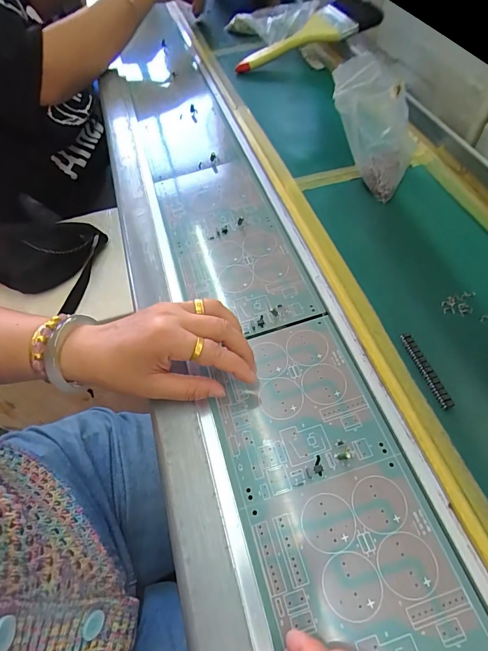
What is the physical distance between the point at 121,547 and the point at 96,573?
9.6 cm

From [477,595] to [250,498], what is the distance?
0.479 feet

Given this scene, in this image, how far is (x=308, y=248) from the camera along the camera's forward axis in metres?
0.375

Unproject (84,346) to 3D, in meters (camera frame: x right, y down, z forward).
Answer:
(-0.120, 0.016, 0.278)

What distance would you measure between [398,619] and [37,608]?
22.3 centimetres

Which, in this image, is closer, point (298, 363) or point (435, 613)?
point (435, 613)

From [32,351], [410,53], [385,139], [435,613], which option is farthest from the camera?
[410,53]

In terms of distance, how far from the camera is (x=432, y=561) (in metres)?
0.233

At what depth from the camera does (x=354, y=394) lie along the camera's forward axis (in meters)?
0.295

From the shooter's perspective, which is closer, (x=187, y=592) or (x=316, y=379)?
(x=187, y=592)

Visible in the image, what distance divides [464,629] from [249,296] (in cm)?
27.7

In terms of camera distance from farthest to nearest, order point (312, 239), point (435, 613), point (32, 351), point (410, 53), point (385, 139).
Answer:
1. point (410, 53)
2. point (385, 139)
3. point (312, 239)
4. point (32, 351)
5. point (435, 613)

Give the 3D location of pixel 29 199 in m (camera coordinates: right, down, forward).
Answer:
(-0.488, -0.287, 0.846)

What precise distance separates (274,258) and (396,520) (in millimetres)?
248

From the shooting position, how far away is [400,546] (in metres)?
0.238

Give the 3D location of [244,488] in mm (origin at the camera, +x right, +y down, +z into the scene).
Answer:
(0, 117, 267)

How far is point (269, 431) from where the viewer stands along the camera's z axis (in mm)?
287

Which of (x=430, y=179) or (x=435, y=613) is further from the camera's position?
(x=430, y=179)

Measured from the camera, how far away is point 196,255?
397 millimetres

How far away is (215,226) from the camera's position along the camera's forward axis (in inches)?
16.34

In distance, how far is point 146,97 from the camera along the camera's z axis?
0.659 m

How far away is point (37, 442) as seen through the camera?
415mm

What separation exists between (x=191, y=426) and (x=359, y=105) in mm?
345
